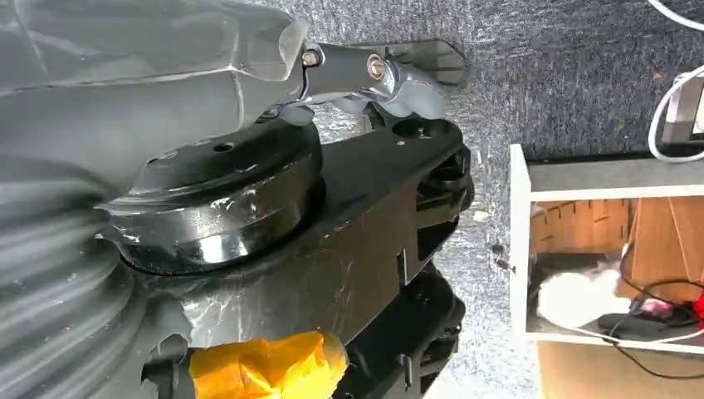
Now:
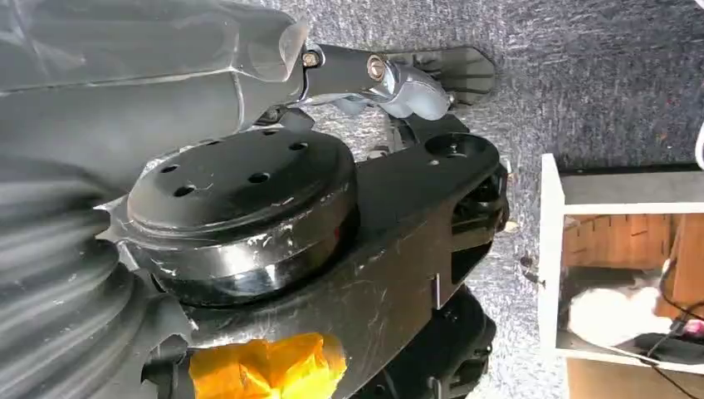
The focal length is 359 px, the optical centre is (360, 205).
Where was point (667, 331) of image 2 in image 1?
[627, 310]
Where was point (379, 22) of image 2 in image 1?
[352, 14]
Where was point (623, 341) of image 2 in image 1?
[588, 322]
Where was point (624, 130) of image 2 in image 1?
[585, 121]
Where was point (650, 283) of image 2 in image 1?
[611, 266]
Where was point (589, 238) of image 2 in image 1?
[555, 225]
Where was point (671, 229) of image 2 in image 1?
[629, 215]
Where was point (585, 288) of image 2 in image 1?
[552, 272]
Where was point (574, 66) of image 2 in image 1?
[538, 59]
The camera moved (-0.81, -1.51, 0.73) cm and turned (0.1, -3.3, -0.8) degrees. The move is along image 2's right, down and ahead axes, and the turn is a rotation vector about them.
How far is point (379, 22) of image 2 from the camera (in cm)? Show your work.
Same point in image 1: (352, 14)
Lens distortion: small
Without the rotation = (352, 14) rotated by (-0.1, 3.3, 0.8) degrees = (375, 15)
Disparity in y = 15 - 22 = -7 px, too small to triangulate
Depth ≈ 59.1 cm
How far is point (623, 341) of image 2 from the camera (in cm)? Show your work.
Same point in image 1: (588, 322)
Lens distortion: small
Without the rotation = (588, 322) rotated by (-0.1, 3.3, 0.8) degrees = (617, 331)
Disparity in y = 331 - 341 = -10 px
Pixels from centre = 331 - 205 = 126 px
Depth = (focal length × move down - pixels from centre × move ahead) / disparity = (359 × (-1.51) - 126 × 0.73) / (-10) = (-542.09 - 91.98) / (-10) = -634.07 / (-10) = 63.4 cm
